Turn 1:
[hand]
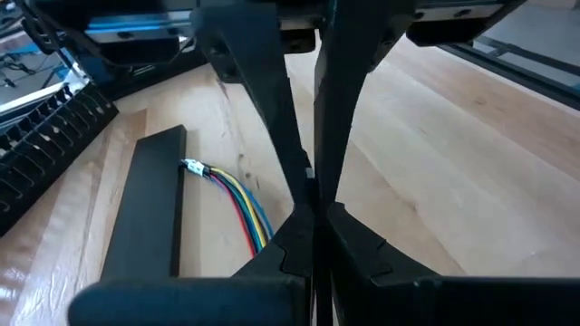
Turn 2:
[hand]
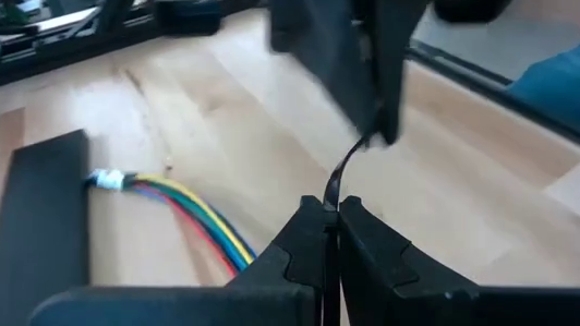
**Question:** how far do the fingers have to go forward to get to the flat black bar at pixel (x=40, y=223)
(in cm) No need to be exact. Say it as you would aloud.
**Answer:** Eight centimetres

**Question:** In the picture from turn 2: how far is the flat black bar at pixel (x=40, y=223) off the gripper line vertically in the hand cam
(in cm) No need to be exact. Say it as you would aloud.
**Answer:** Five centimetres down

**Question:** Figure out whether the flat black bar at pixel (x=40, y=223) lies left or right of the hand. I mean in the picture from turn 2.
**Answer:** Left

